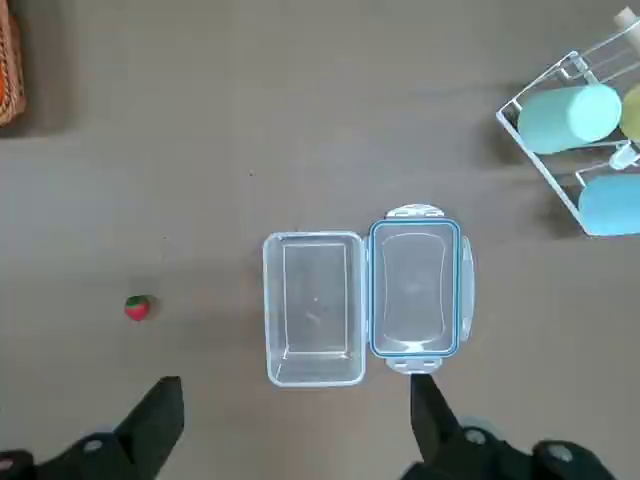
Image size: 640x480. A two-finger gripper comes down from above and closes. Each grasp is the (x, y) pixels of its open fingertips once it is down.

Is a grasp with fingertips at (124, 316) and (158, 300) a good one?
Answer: Yes

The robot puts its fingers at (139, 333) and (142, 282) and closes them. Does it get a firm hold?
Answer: Yes

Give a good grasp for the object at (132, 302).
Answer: [[130, 289], [149, 323]]

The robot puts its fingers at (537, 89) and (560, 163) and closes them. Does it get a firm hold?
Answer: No

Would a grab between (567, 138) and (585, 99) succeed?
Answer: No

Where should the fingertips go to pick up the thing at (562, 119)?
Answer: [[559, 80], [584, 154]]

